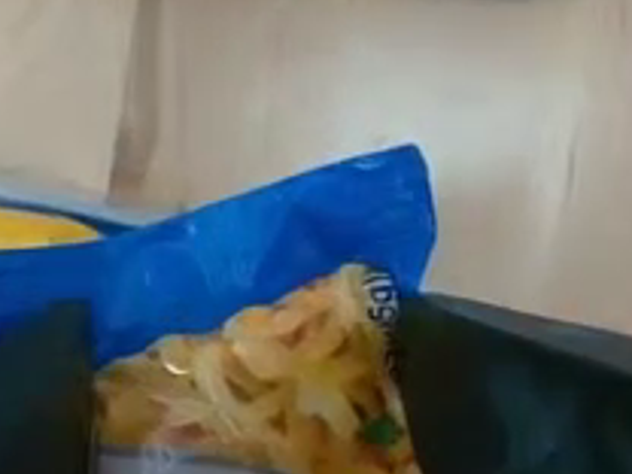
The distance from the camera to the blue-trimmed crinkly plastic noodle packet at (220,423) is 9.9 cm.
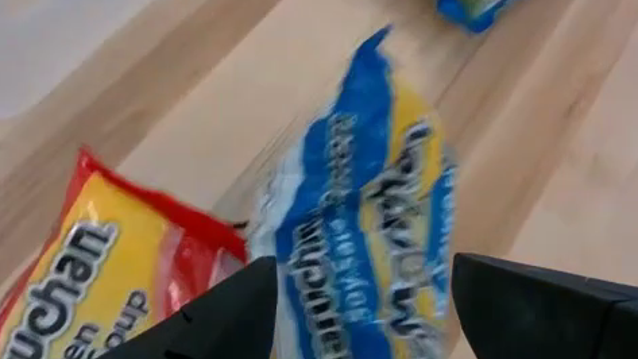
The distance from the camera to the spot at (470,169) is 23.3 cm.
